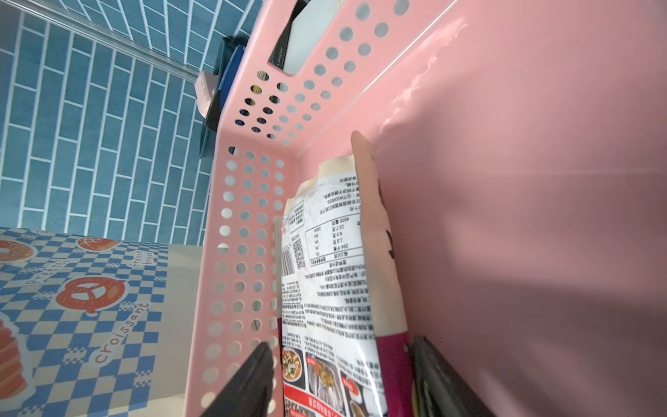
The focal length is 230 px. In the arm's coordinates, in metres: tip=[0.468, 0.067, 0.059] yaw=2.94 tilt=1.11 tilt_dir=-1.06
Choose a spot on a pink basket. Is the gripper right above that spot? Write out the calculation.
Pink basket: pixel (522, 162)
Going straight down, the gripper lands at: (339, 349)
Error right in the image ≈ 0.062 m
Error up in the image ≈ 0.066 m
Image right, in the arm's axes = (cos(yaw), sin(yaw)) = (cos(2.94), sin(2.94)) = (-0.980, 0.200)
Image up, in the arm's axes = (-sin(yaw), cos(yaw)) = (-0.200, -0.980)
Move = error right × image right + error up × image up = 0.062 × (-0.980, 0.200) + 0.066 × (-0.200, -0.980) = (-0.074, -0.052) m
New position = tip + move = (0.468, 0.067) + (-0.074, -0.052) = (0.394, 0.015) m
Length of the move = √((-0.074)² + (-0.052)²) = 0.090 m
Lined up (within 0.02 m)? 0.090 ≥ 0.02, so no
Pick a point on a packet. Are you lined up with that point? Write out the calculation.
Packet: pixel (344, 327)
Going straight down, the gripper lands at: (339, 349)
Error right in the image ≈ 0.004 m
Error up in the image ≈ 0.008 m
Image right, in the arm's axes = (cos(yaw), sin(yaw)) = (cos(2.94), sin(2.94)) = (-0.980, 0.200)
Image up, in the arm's axes = (-sin(yaw), cos(yaw)) = (-0.200, -0.980)
Move = error right × image right + error up × image up = 0.004 × (-0.980, 0.200) + 0.008 × (-0.200, -0.980) = (-0.006, -0.007) m
New position = tip + move = (0.468, 0.067) + (-0.006, -0.007) = (0.462, 0.060) m
Length of the move = √((-0.006)² + (-0.007)²) = 0.009 m
Lined up (within 0.02 m)? 0.009 < 0.02, so yes
